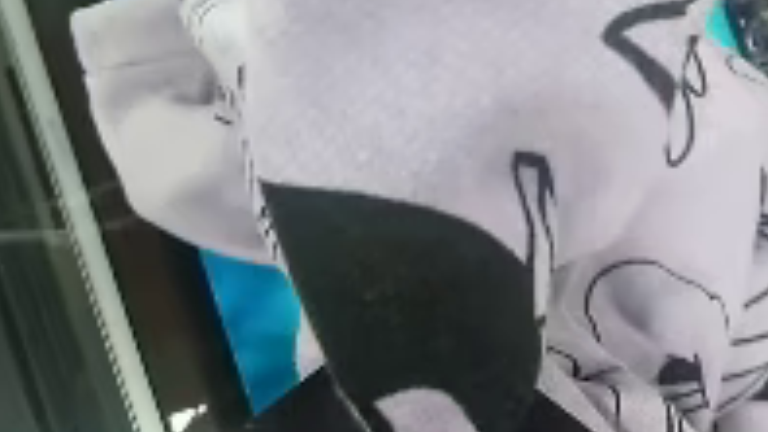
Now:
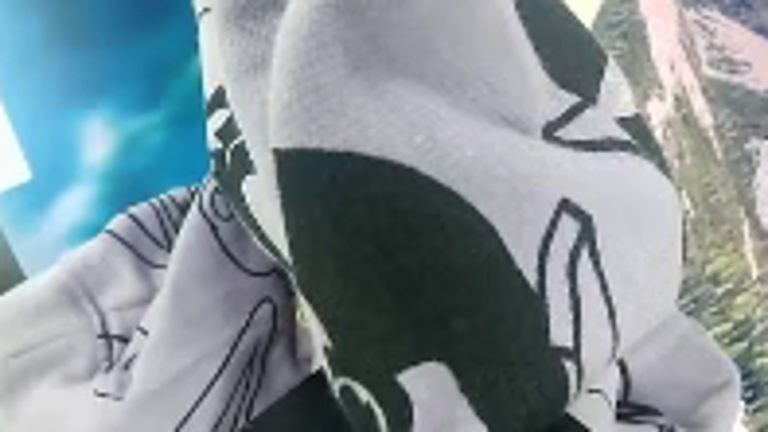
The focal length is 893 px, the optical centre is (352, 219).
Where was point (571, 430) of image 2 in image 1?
on the gripper
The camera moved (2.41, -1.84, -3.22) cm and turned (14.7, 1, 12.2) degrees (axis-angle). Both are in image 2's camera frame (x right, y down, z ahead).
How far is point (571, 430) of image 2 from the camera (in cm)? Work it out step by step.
Same point in image 1: it moves with the camera, so can't triangulate
Depth by eye ~ 11.9 cm
